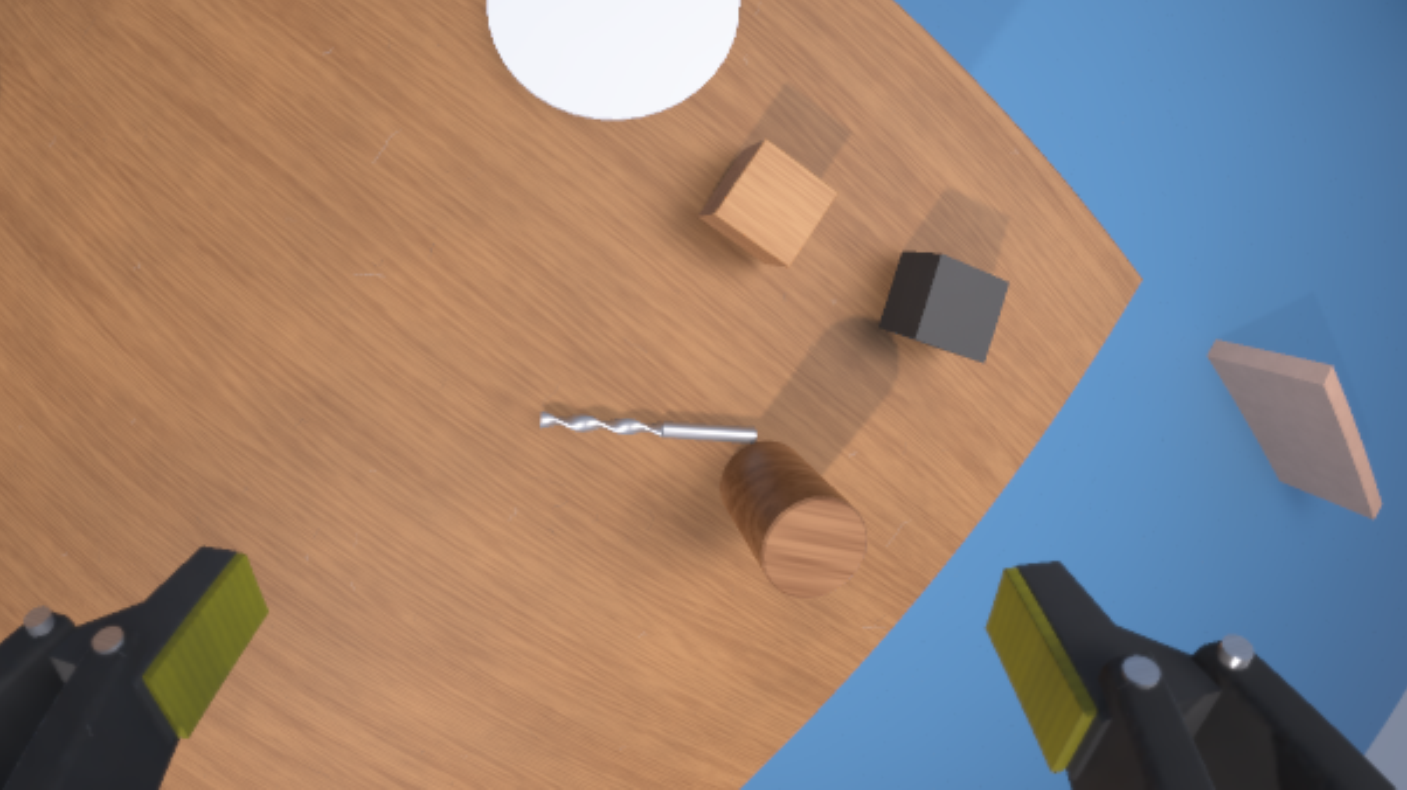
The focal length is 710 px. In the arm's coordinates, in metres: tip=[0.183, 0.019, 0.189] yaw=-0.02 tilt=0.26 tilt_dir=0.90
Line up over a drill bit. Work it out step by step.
Drill bit: pixel (655, 428)
Where the gripper would land: (580, 355)
Offset right in the picture ≈ 0.030 m
Offset up in the picture ≈ -0.029 m
Picture right, in the arm's axes = (cos(yaw), sin(yaw)) = (cos(-0.02), sin(-0.02)) = (1.000, -0.020)
Picture up, in the arm's axes = (-sin(yaw), cos(yaw)) = (0.020, 1.000)
Move = offset right · picture right + offset up · picture up = 0.030 · (1.000, -0.020) + (-0.029) · (0.020, 1.000) = (0.029, -0.030) m
Goal = tip + move = (0.183, 0.019) + (0.029, -0.030) = (0.212, -0.011) m
Length of the move = √(0.029² + (-0.030)²) = 0.042 m
Already lined up (within 0.02 m)? 0.042 ≥ 0.02, so no
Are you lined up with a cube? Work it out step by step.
Cube: pixel (945, 305)
Where the gripper would land: (580, 355)
Offset right in the picture ≈ 0.139 m
Offset up in the picture ≈ 0.023 m
Picture right, in the arm's axes = (cos(yaw), sin(yaw)) = (cos(-0.02), sin(-0.02)) = (1.000, -0.020)
Picture up, in the arm's axes = (-sin(yaw), cos(yaw)) = (0.020, 1.000)
Move = offset right · picture right + offset up · picture up = 0.139 · (1.000, -0.020) + 0.023 · (0.020, 1.000) = (0.139, 0.020) m
Goal = tip + move = (0.183, 0.019) + (0.139, 0.020) = (0.322, 0.039) m
Length of the move = √(0.139² + 0.020²) = 0.140 m
Lined up (within 0.02 m)? 0.140 ≥ 0.02, so no
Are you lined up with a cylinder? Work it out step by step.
Cylinder: pixel (793, 520)
Where the gripper would land: (580, 355)
Offset right in the picture ≈ 0.068 m
Offset up in the picture ≈ -0.046 m
Picture right, in the arm's axes = (cos(yaw), sin(yaw)) = (cos(-0.02), sin(-0.02)) = (1.000, -0.020)
Picture up, in the arm's axes = (-sin(yaw), cos(yaw)) = (0.020, 1.000)
Move = offset right · picture right + offset up · picture up = 0.068 · (1.000, -0.020) + (-0.046) · (0.020, 1.000) = (0.067, -0.047) m
Goal = tip + move = (0.183, 0.019) + (0.067, -0.047) = (0.250, -0.028) m
Length of the move = √(0.067² + (-0.047)²) = 0.082 m
Lined up (within 0.02 m)? 0.082 ≥ 0.02, so no
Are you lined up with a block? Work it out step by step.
Block: pixel (767, 204)
Where the gripper would land: (580, 355)
Offset right in the picture ≈ 0.066 m
Offset up in the picture ≈ 0.058 m
Picture right, in the arm's axes = (cos(yaw), sin(yaw)) = (cos(-0.02), sin(-0.02)) = (1.000, -0.020)
Picture up, in the arm's axes = (-sin(yaw), cos(yaw)) = (0.020, 1.000)
Move = offset right · picture right + offset up · picture up = 0.066 · (1.000, -0.020) + 0.058 · (0.020, 1.000) = (0.067, 0.057) m
Goal = tip + move = (0.183, 0.019) + (0.067, 0.057) = (0.250, 0.076) m
Length of the move = √(0.067² + 0.057²) = 0.088 m
Lined up (within 0.02 m)? 0.088 ≥ 0.02, so no
